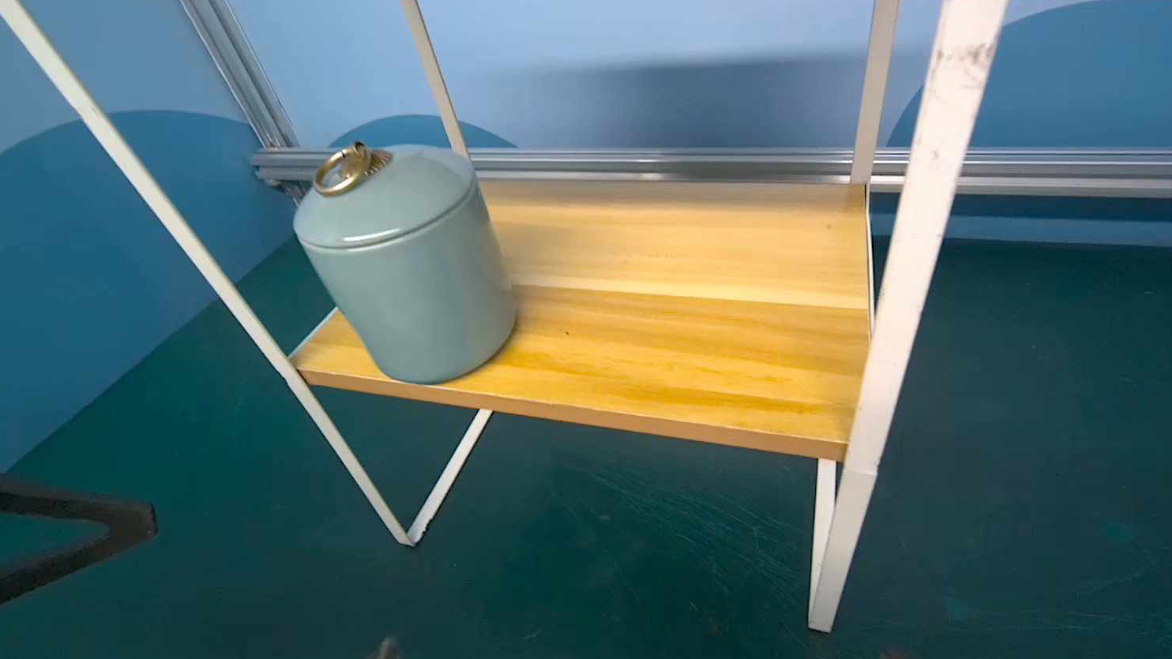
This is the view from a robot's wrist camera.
Need depth of the grey-blue tea canister at (x=392, y=220) from the camera. (Unit: mm) -> 217
For a two-finger grasp, how wide is the grey-blue tea canister at (x=392, y=220), in mm? -> 75
